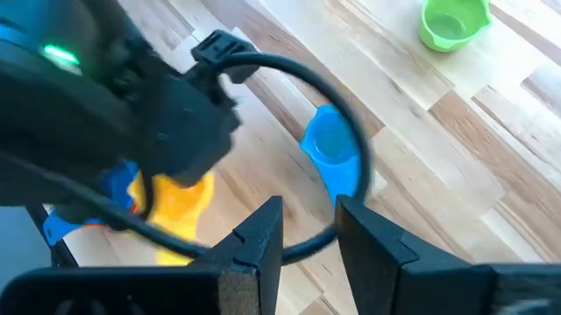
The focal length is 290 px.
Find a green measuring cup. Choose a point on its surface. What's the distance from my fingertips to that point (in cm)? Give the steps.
Where the fingertips would meet: pixel (313, 207), depth ≈ 10.9 cm
Green measuring cup: pixel (454, 18), depth ≈ 32.8 cm
Ahead = object depth − fingertip depth = 32.8 − 10.9 = 21.9 cm
Right of the fingertips ≈ 18.5 cm
Down from the fingertips ≈ -18.2 cm
Total distance = √(ahead² + right² + down²) = √(21.9² + 18.5² + (-18.2)²) = 34.0 cm
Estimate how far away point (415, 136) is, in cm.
32.0
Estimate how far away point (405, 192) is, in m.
0.313
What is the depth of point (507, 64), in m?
0.315
